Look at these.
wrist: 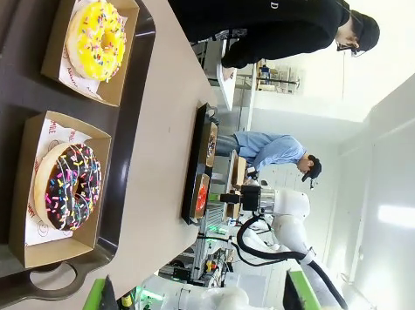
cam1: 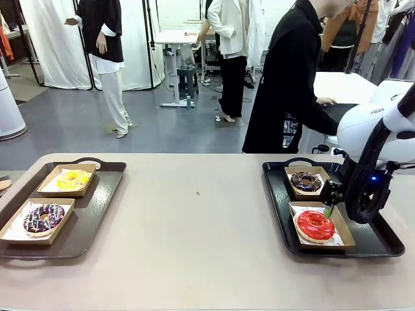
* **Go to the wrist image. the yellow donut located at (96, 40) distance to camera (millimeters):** 305
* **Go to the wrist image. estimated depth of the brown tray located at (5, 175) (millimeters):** 250
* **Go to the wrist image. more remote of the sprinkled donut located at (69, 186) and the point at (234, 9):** point at (234, 9)
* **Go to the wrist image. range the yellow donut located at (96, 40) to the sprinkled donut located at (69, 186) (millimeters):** 153
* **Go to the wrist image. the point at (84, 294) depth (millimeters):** 412
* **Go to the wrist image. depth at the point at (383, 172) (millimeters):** 3126
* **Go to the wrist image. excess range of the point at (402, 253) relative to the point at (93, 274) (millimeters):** 1908
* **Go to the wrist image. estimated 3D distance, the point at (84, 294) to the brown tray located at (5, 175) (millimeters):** 249
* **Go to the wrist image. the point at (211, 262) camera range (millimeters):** 2779
